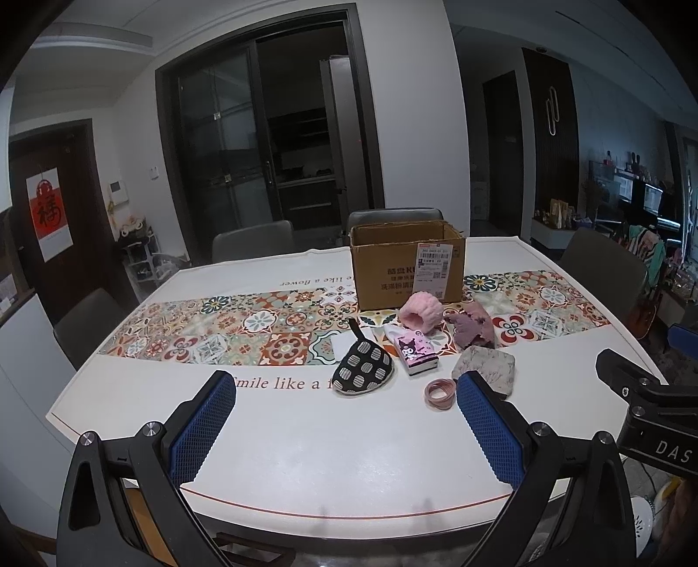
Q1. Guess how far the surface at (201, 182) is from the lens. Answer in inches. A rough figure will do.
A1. 67 inches.

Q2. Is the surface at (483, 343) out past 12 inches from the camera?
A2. Yep.

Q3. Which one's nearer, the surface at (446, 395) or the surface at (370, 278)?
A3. The surface at (446, 395).

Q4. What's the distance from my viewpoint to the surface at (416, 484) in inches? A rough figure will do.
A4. 10 inches.

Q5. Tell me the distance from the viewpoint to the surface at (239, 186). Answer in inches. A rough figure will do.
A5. 68 inches.

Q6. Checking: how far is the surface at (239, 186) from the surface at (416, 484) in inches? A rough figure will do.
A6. 78 inches.

